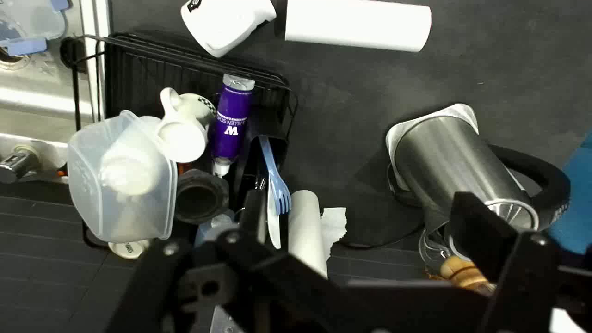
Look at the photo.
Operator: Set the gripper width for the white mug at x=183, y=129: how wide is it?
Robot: 2.7 inches
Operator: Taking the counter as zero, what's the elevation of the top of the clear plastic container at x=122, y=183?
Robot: 8.7 inches
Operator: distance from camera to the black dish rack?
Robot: 22.4 inches
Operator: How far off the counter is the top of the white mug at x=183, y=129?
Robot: 5.6 inches
